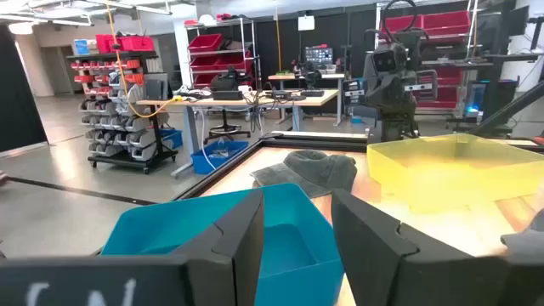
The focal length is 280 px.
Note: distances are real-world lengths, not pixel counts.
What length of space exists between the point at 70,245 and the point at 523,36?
547.8cm

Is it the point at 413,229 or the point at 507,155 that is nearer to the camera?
the point at 413,229

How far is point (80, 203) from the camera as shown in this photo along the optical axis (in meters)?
2.646

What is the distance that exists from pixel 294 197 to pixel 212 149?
125.39 inches

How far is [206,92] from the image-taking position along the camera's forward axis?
280.6 centimetres

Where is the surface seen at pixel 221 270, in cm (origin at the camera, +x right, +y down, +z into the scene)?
(-1.0, 2.2, 5.3)

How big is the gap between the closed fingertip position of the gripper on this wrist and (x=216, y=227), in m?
0.044

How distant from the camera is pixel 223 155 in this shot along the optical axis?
3.285m

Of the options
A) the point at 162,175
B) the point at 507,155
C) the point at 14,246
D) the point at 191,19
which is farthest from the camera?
the point at 191,19

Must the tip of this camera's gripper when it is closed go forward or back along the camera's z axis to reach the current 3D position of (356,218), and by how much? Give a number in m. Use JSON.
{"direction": "back", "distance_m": 0.030}

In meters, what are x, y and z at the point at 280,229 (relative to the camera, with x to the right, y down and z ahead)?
(0.010, 0.114, 0.426)

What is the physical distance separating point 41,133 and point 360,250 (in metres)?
5.781

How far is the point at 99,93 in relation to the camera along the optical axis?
296.0 cm

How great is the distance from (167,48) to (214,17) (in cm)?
116.1

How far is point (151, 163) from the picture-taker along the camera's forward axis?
3.347 meters

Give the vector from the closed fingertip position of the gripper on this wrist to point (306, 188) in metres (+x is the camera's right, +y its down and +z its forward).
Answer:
(0.052, 0.043, 0.425)

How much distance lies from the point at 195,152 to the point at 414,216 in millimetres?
3171

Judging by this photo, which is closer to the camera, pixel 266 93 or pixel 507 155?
pixel 507 155

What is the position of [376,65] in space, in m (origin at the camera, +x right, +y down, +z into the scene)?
(0.206, -0.185, 0.556)

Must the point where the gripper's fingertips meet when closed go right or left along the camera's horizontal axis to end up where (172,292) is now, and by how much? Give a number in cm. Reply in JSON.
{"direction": "left", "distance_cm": 2.3}

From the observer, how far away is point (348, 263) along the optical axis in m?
0.088

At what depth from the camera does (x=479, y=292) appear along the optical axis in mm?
38

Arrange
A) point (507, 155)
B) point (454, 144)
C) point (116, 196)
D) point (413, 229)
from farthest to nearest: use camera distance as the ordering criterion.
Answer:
point (116, 196) → point (454, 144) → point (507, 155) → point (413, 229)

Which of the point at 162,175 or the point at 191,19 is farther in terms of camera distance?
the point at 191,19

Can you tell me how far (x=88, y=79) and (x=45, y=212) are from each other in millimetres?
1416

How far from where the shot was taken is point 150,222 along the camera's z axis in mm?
386

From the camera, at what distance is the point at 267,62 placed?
490.4cm
